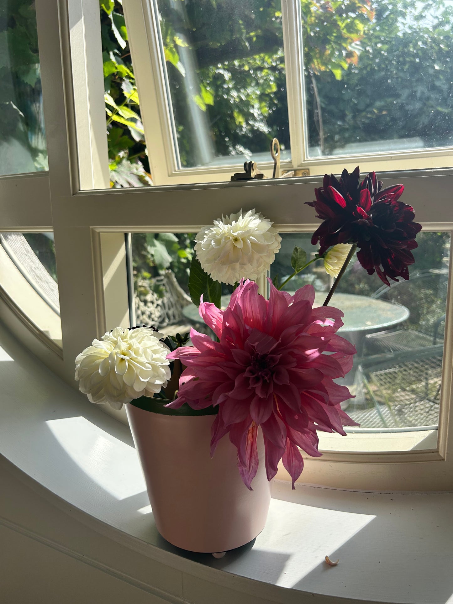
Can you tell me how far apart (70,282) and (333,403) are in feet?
2.36

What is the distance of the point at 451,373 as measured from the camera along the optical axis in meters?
0.68

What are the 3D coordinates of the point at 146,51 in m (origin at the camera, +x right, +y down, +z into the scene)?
(-0.21, -0.66, 1.14)

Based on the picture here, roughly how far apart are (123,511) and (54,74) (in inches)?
35.9

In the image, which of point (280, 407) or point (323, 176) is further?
point (323, 176)

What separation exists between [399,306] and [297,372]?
1.39ft

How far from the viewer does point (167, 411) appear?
0.58 m

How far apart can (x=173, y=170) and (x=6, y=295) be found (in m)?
0.58

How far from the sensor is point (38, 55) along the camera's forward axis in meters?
1.07

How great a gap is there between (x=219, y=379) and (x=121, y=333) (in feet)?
0.57

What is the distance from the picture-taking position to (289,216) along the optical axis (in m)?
0.73

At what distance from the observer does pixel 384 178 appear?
0.66 meters

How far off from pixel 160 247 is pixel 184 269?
188 millimetres

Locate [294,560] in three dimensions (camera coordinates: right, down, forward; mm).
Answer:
(104, 398, 667)

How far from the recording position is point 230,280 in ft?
1.96

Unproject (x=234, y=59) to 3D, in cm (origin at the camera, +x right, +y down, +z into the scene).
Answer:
(2, -58, 103)

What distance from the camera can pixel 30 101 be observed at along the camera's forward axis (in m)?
1.12

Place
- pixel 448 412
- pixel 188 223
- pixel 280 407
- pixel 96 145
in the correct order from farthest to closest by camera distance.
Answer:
1. pixel 96 145
2. pixel 188 223
3. pixel 448 412
4. pixel 280 407

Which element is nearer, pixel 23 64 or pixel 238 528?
pixel 238 528

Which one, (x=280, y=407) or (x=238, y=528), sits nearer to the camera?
(x=280, y=407)

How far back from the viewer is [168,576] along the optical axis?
0.75 m

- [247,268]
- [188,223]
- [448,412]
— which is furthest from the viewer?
[188,223]

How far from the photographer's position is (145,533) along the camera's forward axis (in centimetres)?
73
